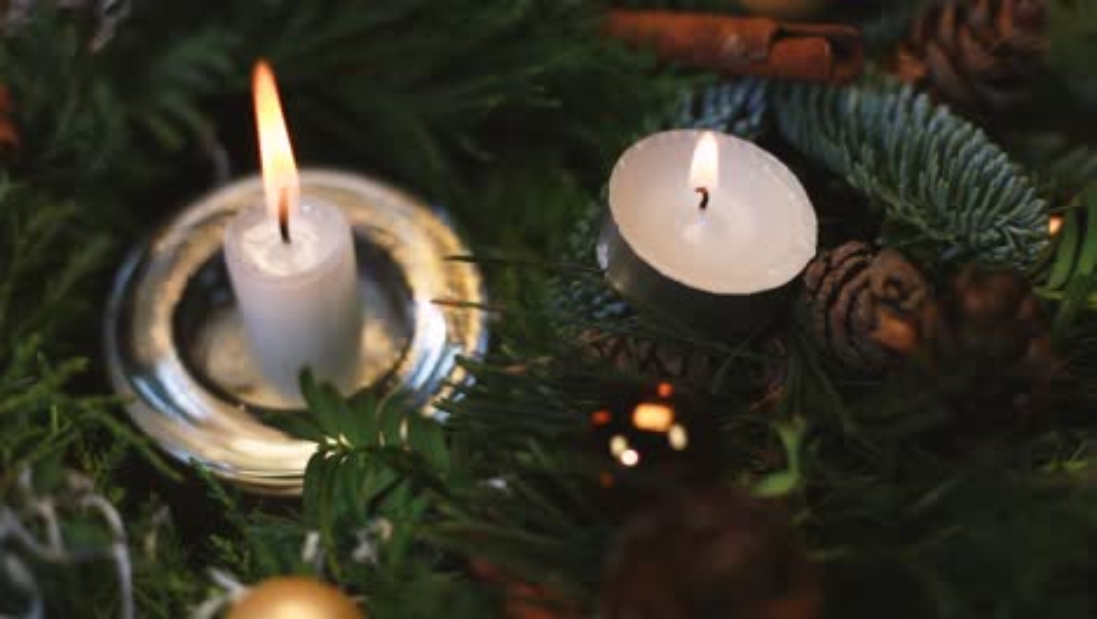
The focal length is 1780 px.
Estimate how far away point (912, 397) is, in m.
0.268
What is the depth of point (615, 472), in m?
0.261
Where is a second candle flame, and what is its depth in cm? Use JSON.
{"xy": [275, 148], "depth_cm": 31.9}
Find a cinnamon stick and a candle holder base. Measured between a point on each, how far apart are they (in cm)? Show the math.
Cinnamon stick: pixel (744, 43), depth ~ 34.1 cm
Candle holder base: pixel (214, 355), depth ~ 35.7 cm
Offset across the image ~ 12.1 cm
Depth offset = 35.7 - 34.1 = 1.6 cm
Straight-line distance = sqrt(offset across the image**2 + depth offset**2) = sqrt(12.1**2 + 1.6**2) = 12.2 cm
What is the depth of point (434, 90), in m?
0.362
